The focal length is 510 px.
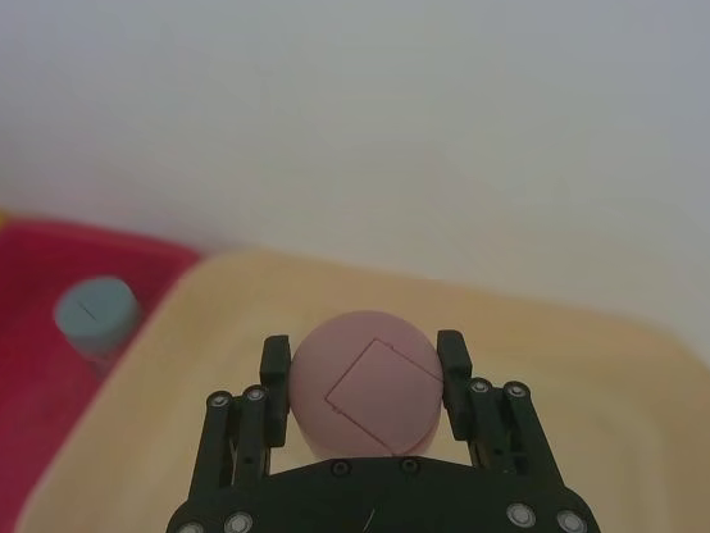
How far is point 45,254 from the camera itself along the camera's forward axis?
0.41m

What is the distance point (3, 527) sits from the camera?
30.5 centimetres

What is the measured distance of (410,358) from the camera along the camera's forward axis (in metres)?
0.17

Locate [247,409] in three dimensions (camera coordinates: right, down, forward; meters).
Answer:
(-0.031, 0.041, 0.146)

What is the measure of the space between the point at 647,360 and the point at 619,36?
0.21m

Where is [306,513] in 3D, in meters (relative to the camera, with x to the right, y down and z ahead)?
(-0.010, 0.052, 0.106)

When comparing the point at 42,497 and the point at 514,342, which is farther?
the point at 514,342

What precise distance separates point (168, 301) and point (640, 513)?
1.084 ft

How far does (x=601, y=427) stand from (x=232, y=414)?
0.997 feet

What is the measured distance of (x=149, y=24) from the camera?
27.9cm

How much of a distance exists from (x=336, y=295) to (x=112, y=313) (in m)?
0.15

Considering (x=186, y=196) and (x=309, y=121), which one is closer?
(x=309, y=121)

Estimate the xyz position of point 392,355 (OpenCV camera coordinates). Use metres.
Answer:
(0.012, 0.029, 0.165)

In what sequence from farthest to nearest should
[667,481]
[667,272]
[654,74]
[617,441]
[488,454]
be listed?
[617,441] → [667,481] → [667,272] → [654,74] → [488,454]

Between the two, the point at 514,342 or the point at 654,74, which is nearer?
the point at 654,74

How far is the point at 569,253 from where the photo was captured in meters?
0.30

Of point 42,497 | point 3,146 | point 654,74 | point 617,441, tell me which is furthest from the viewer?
point 3,146

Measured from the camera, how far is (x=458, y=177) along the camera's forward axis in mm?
288

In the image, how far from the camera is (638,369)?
33.6 centimetres

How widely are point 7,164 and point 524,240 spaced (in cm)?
39.6

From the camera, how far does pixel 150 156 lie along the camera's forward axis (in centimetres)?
34.6

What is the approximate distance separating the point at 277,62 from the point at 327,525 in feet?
0.78

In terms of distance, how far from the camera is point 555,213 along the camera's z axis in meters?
0.29
